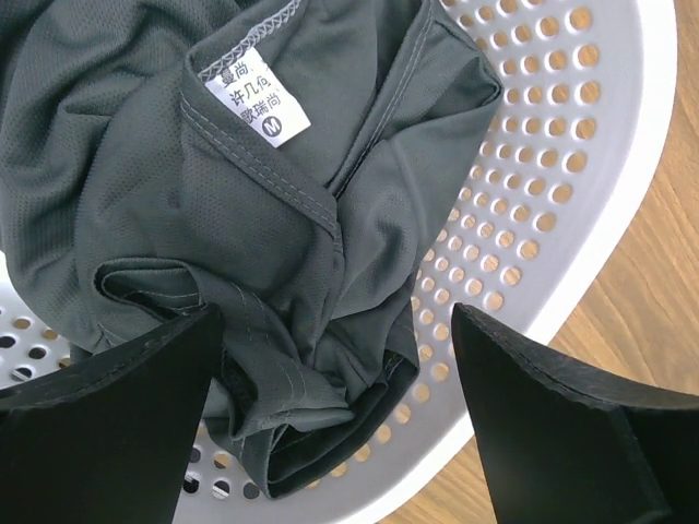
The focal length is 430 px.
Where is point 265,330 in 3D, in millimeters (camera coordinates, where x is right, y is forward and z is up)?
(-31, 155, -23)

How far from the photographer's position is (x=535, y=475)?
0.086 meters

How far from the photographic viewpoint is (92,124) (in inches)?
5.20

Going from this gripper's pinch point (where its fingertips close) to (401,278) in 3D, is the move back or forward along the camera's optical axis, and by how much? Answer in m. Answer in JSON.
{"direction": "forward", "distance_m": 0.034}

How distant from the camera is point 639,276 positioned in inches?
10.39

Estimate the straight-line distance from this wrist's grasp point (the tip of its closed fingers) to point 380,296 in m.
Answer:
0.038

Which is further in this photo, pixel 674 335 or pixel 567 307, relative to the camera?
pixel 674 335

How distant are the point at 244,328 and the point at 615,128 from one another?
0.462ft

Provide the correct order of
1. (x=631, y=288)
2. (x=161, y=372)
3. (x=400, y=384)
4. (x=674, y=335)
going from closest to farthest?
(x=161, y=372) → (x=400, y=384) → (x=631, y=288) → (x=674, y=335)

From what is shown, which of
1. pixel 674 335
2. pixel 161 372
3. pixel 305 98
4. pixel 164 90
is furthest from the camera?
pixel 674 335

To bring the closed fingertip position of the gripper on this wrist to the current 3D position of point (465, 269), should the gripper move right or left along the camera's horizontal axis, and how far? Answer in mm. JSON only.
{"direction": "right", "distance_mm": 53}

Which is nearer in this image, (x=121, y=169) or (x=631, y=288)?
(x=121, y=169)

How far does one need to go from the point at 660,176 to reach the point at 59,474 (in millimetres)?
297

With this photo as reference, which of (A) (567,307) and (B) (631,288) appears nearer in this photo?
(A) (567,307)

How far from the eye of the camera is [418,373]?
6.93 inches

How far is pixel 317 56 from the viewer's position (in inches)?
5.83

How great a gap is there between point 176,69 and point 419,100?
91 millimetres

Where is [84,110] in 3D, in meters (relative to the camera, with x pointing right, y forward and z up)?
(-0.083, 0.131, 0.049)

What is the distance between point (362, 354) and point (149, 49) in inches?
5.33

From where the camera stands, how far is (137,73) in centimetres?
13.3

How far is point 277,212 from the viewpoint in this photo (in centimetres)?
14.4

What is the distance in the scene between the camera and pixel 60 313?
154 mm

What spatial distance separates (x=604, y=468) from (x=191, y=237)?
127mm

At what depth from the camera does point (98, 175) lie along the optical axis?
0.135 m

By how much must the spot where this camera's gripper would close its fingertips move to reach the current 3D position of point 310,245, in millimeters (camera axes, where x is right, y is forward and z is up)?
(-9, 3, 24)

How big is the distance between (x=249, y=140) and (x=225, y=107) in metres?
0.012

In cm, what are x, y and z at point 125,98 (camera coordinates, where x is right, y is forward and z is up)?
(-7.1, 13.2, 5.3)
